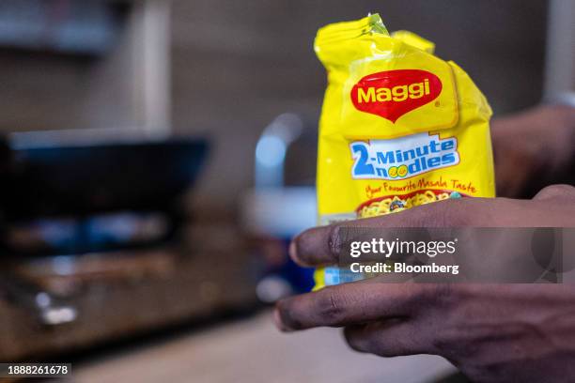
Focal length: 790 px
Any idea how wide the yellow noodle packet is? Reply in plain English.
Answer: Somewhere near 7.6 centimeters.
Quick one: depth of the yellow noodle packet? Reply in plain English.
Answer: I'd estimate 35.7 centimeters.
